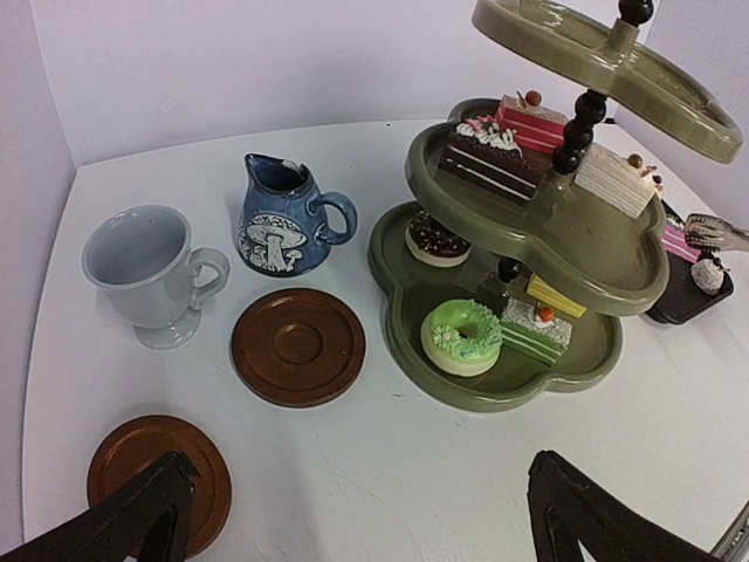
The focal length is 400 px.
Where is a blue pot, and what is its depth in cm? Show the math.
Pixel: (287, 239)
Edges: (241, 213), (356, 223)
Apparent span = √((356 − 241)² + (223 − 213)²) = 115 px
Actual span ≈ 10.6 cm
Depth = focal length × actual span / apparent span = 400 × 10.6 / 115 = 36.9 cm
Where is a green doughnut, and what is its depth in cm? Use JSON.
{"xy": [461, 333], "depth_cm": 31.9}
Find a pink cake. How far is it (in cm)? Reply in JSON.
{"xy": [540, 125], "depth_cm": 30.2}
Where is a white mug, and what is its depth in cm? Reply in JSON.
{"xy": [138, 260], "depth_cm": 29.4}
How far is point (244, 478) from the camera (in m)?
0.247
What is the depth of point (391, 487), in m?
0.254
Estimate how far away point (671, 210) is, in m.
0.515
